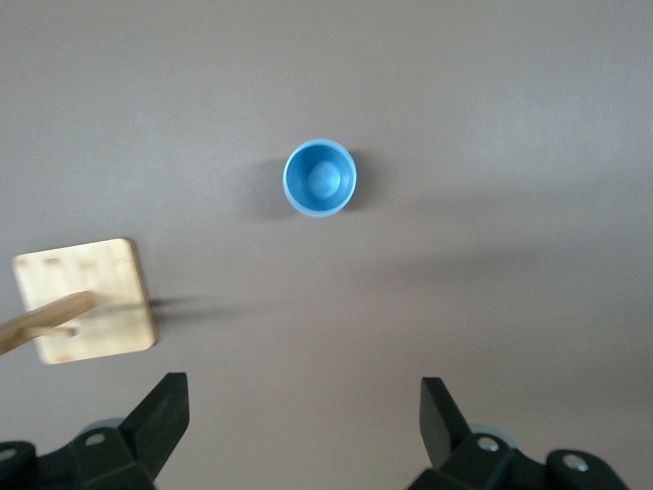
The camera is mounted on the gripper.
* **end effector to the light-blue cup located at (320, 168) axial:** 0.373m.
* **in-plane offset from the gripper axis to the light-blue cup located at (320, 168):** Left 0.002m, up 0.136m.
